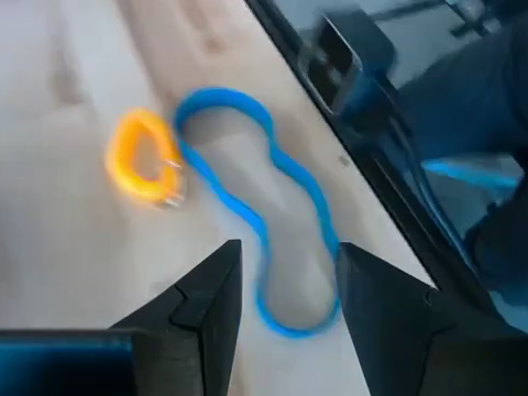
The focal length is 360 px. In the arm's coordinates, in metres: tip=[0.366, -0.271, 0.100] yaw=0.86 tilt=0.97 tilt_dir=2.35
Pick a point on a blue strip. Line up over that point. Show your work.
Blue strip: at (213, 97)
Where the gripper would land: (260, 330)
Gap right in the picture: about -0.032 m
Gap up in the picture: about 0.134 m
Picture right, in the arm's axes = (cos(yaw), sin(yaw)) = (cos(0.86), sin(0.86)) = (0.652, 0.758)
Picture up, in the arm's axes = (-sin(yaw), cos(yaw)) = (-0.758, 0.652)
Move = gap right * picture right + gap up * picture up = -0.032 * (0.652, 0.758) + 0.134 * (-0.758, 0.652) = (-0.122, 0.063) m
Goal = tip + move = (0.366, -0.271) + (-0.122, 0.063) = (0.244, -0.208) m
Length of the move = sqrt((-0.122)^2 + 0.063^2) = 0.137 m
Already lined up (within 0.02 m)? 0.137 >= 0.02, so no
